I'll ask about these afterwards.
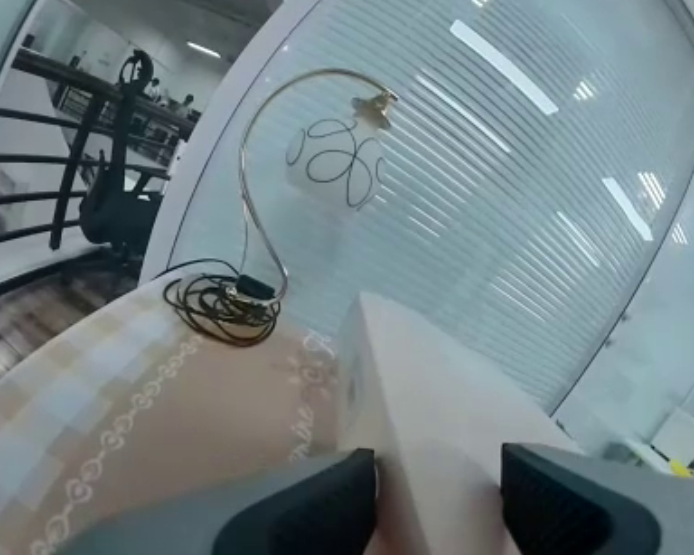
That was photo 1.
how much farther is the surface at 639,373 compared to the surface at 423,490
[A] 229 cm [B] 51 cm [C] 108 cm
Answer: [B]
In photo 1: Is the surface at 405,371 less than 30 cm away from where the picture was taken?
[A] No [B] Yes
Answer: [B]
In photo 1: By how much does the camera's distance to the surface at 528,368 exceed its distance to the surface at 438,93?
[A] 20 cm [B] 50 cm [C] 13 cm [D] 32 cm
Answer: [C]
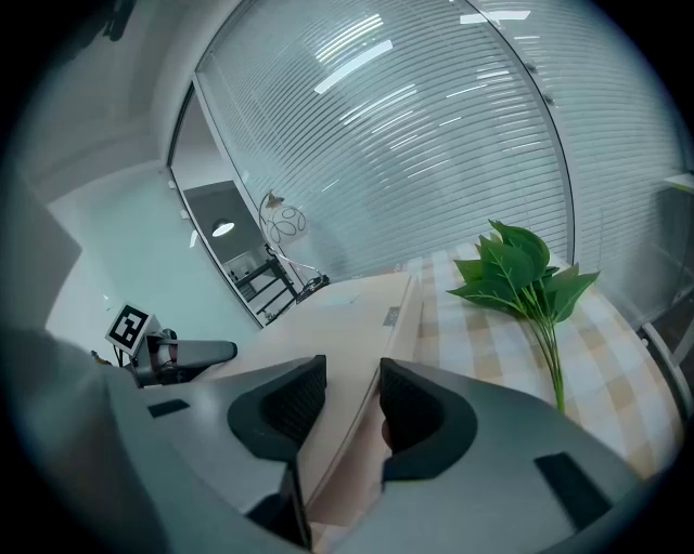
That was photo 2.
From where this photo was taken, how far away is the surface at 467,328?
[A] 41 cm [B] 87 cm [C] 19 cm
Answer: [C]
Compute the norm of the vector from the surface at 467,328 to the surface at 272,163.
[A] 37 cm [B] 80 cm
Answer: [B]
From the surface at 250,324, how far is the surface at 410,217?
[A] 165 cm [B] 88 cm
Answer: [A]
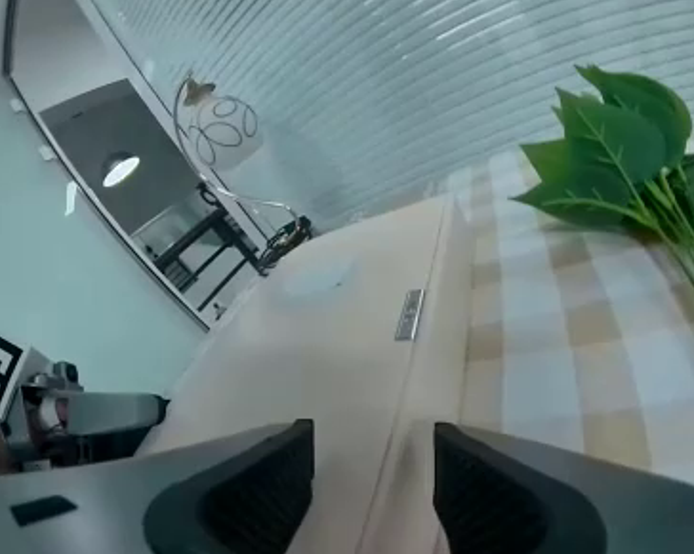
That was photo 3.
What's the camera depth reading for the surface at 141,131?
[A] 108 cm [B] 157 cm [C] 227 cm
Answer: [C]
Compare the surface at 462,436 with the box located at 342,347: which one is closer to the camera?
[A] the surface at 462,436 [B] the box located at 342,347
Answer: [A]
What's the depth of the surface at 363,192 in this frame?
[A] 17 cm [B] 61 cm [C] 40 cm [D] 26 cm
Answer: [B]
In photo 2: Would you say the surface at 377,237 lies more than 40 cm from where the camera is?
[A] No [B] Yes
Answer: [B]
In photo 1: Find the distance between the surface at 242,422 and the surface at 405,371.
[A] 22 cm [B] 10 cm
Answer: [A]
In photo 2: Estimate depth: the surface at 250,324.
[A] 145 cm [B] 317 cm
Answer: [A]
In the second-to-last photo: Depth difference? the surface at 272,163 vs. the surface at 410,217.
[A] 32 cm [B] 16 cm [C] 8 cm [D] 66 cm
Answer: [C]
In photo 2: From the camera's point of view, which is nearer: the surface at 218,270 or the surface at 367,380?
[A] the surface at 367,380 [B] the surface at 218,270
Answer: [A]
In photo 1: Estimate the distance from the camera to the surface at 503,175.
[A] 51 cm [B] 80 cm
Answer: [A]
